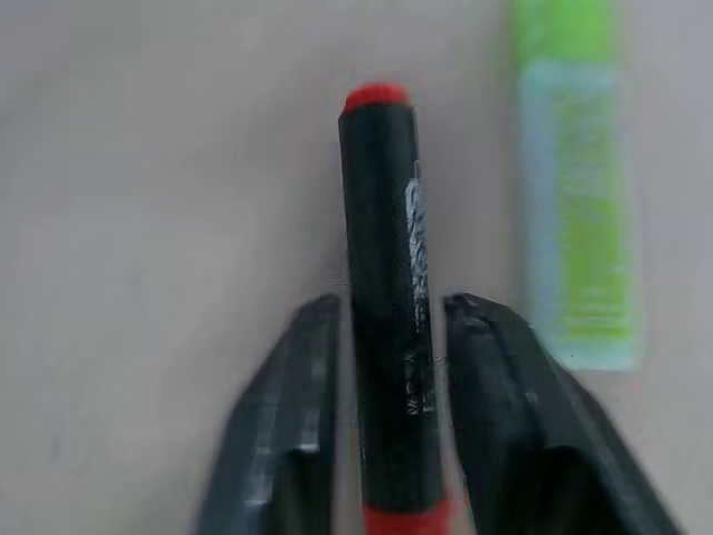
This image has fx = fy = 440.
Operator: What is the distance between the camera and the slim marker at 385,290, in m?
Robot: 0.09
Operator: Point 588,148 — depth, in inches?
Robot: 4
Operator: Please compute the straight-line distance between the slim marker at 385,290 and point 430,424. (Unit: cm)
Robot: 3
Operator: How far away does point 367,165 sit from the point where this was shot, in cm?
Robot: 10
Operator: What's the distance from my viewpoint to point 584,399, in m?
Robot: 0.06
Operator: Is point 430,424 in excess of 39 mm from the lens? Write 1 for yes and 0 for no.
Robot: 1
